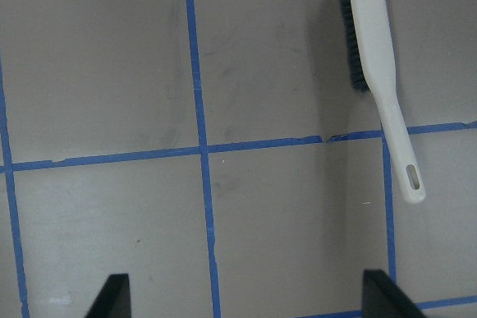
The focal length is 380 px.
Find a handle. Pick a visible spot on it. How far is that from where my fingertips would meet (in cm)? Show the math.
Where the fingertips would meet: at (244, 282), depth ≈ 16.0 cm
Handle: at (405, 168), depth ≈ 41.8 cm
Ahead = object depth - fingertip depth = 41.8 - 16.0 = 25.8 cm
Right of the fingertips ≈ 19.4 cm
Down from the fingertips ≈ -2.8 cm
Distance = sqrt(ahead^2 + right^2 + down^2) = sqrt(25.8^2 + 19.4^2 + (-2.8)^2) = 32.4 cm
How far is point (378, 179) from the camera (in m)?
0.501
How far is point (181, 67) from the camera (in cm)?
47.9
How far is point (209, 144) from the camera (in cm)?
48.7
